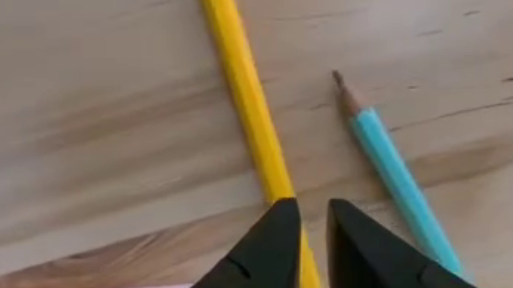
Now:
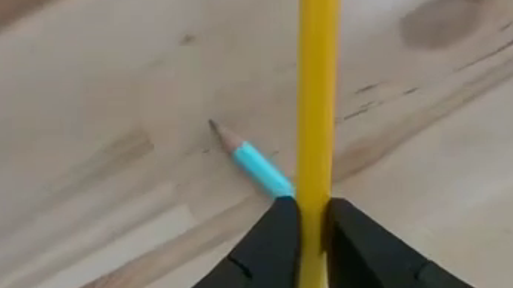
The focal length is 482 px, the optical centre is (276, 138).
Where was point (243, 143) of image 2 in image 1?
[369, 107]
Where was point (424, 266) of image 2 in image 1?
on the gripper
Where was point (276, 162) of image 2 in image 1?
[396, 140]
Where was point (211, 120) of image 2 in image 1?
[336, 72]
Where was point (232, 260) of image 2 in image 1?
on the gripper
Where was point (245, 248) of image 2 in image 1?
on the gripper
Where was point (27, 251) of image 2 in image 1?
[71, 181]
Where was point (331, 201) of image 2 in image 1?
on the gripper
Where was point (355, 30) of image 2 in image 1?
out of view
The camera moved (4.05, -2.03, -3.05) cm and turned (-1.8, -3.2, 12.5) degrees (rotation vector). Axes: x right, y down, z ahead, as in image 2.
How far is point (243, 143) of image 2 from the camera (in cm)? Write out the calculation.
Match in image 1: (369, 107)
Lens distortion: small
Corrected for the turn = (369, 107) rotated by (1.8, 3.2, -12.5) degrees = (387, 69)
Parallax in x = 387 - 243 = 144 px
Pixels from centre = 387 - 276 = 111 px
Depth = (focal length * move right - pixels from centre * move ahead) / parallax = (482 * 4.05 - 111 * (-3.05)) / 144 = (1952.1 - (-338.55)) / 144 = 2290.65 / 144 = 15.9 cm
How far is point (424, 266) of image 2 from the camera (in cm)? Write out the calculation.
Match in image 1: it moves with the camera, so can't triangulate
Depth: about 7.3 cm
